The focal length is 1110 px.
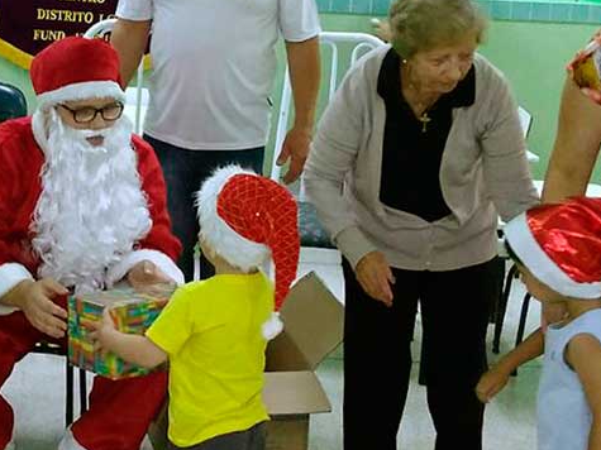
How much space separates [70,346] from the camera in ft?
8.28

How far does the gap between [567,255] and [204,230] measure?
2.19ft

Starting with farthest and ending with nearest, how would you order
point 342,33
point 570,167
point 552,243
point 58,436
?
point 342,33
point 58,436
point 570,167
point 552,243

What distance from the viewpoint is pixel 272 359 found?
124 inches

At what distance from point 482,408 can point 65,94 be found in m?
1.28

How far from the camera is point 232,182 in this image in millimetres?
2049

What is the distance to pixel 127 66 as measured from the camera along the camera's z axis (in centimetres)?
329

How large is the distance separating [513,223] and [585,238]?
5.8 inches

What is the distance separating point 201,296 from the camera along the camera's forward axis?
2.07 m

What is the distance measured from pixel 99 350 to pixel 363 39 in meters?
2.48

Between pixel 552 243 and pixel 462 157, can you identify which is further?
pixel 462 157

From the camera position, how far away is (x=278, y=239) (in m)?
2.11

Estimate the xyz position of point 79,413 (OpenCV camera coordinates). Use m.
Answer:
(-0.68, 0.58, 3.38)

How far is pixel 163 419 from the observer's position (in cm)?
294

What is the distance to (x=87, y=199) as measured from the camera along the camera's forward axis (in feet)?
8.93

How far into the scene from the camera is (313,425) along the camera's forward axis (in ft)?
11.2

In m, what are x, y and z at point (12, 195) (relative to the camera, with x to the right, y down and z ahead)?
(-0.72, -0.07, 2.77)

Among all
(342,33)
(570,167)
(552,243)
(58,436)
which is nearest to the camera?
(552,243)

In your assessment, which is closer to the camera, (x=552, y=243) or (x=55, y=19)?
(x=552, y=243)

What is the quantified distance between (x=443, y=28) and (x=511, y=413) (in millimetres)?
1712

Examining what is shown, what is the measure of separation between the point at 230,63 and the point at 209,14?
149 millimetres

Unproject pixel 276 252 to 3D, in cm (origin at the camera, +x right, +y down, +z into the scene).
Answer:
(-5, 5, 212)
